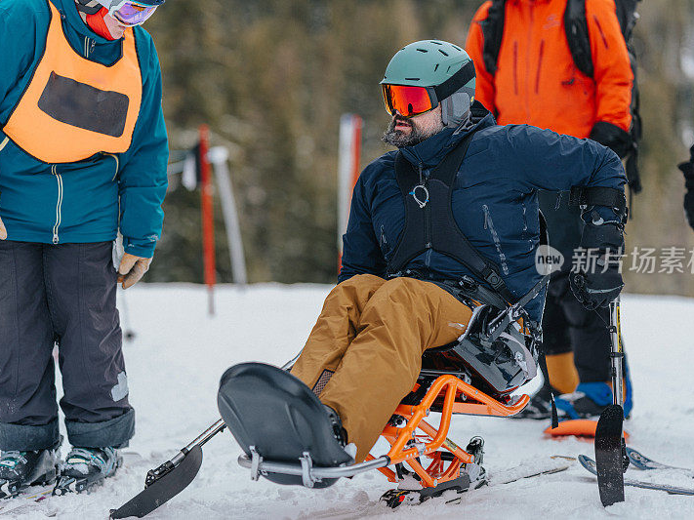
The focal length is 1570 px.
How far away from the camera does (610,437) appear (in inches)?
194

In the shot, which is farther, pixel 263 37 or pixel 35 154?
pixel 263 37

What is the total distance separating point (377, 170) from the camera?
5.63m

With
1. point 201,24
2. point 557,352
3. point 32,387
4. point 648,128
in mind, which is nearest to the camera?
point 32,387

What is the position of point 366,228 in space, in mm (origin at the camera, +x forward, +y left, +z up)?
(5714, -71, 113)

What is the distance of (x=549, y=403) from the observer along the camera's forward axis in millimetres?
7866

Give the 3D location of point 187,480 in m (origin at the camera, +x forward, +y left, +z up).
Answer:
(4.99, 0.50, -0.70)

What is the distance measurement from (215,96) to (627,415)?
99.5 feet

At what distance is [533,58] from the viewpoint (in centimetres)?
741

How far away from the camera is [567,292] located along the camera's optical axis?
7.60m

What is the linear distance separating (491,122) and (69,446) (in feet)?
8.62

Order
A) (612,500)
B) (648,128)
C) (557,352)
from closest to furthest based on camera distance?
(612,500) < (557,352) < (648,128)

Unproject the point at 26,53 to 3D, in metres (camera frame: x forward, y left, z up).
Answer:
(5.25, 1.07, 0.69)

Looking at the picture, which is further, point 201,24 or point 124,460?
point 201,24

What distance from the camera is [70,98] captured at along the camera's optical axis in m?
5.43

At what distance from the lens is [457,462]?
5.19m

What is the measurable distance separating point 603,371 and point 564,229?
2.29 ft

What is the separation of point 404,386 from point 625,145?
3.32 metres

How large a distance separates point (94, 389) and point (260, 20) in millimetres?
57856

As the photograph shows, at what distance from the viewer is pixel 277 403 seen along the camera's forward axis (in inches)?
148

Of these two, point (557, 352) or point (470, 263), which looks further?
point (557, 352)

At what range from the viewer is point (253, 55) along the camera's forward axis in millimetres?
54782

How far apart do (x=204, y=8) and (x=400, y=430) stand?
3318cm
